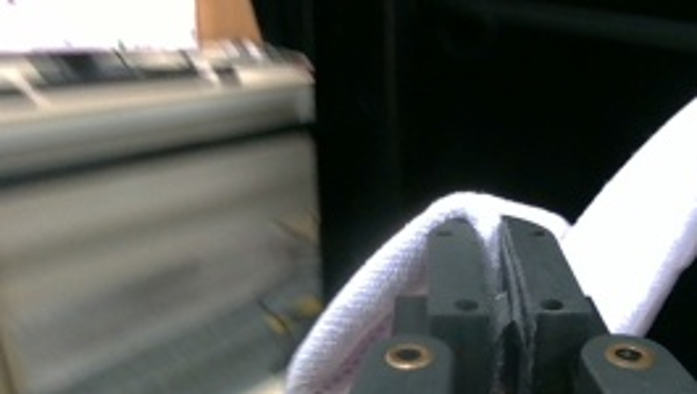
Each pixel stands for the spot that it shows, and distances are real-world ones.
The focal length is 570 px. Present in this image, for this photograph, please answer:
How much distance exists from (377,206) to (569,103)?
2.025 ft

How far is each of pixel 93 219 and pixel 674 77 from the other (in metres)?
1.399

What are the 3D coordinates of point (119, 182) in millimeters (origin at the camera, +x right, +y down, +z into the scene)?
(-591, -35, 1602)

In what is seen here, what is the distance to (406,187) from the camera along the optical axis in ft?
4.683

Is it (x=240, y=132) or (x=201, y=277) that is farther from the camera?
(x=201, y=277)

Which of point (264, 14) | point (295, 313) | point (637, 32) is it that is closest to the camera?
point (637, 32)

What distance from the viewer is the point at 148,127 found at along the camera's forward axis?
139.2 centimetres

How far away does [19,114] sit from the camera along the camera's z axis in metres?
1.258

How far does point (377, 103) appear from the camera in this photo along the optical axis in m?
1.421

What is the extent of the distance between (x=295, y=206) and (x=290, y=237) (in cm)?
31.5

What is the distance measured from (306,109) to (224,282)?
797 millimetres

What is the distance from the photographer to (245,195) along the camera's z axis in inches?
76.10

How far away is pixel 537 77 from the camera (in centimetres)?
111.7

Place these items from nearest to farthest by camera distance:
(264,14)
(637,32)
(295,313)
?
(637,32) < (264,14) < (295,313)

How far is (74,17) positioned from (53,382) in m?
0.952

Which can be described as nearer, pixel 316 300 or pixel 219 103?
pixel 219 103

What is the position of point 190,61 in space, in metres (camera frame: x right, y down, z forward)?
(-0.410, -0.357, 1.613)

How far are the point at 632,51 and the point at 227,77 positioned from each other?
1013 mm

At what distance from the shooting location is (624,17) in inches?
36.57

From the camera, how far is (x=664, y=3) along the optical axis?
0.918m

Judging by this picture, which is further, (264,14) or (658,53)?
(264,14)

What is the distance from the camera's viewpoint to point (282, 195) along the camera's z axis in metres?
2.052

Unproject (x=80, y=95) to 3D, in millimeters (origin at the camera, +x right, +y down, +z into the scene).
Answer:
(-582, -220, 1366)
